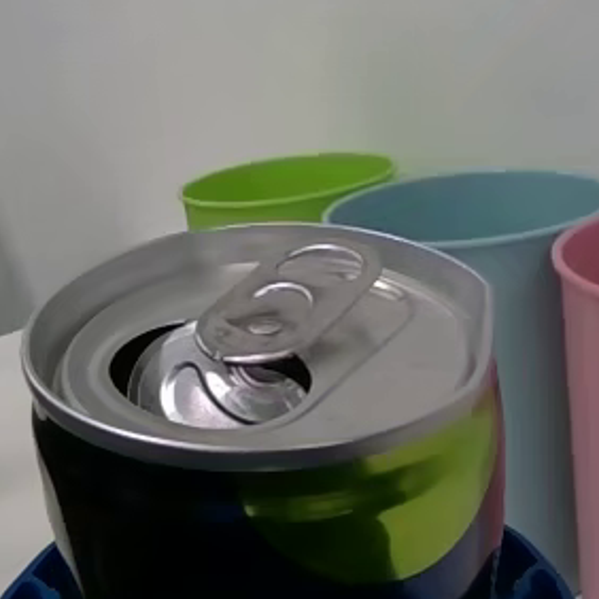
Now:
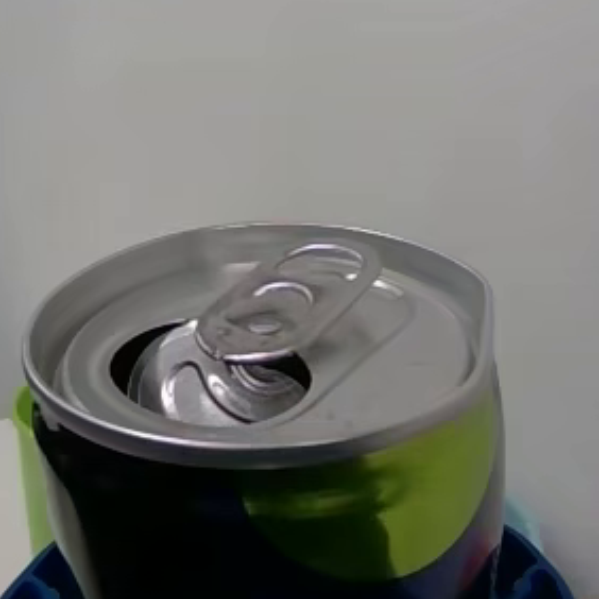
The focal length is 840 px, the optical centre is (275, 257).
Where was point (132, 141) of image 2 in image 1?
[221, 13]
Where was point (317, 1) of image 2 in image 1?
out of view
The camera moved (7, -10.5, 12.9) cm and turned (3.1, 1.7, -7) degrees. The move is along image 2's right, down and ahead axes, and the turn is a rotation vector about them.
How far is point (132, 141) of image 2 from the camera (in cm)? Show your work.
Same point in image 1: (221, 13)
Lens distortion: small
Corrected for the turn = (221, 13) rotated by (-3.1, -1.7, 7) degrees = (224, 55)
Shift in x = 224 - 132 = 92 px
Pixels from centre = 224 - 275 = -51 px
Depth = (focal length * move right - pixels from centre * move ahead) / shift = (840 * 7 - (-51) * 12.9) / 92 = (5880 - (-657.9)) / 92 = 6537.9 / 92 = 71.1 cm
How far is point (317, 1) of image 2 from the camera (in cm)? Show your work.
Same point in image 1: out of view, so can't triangulate
Depth by eye ~ 48.7 cm
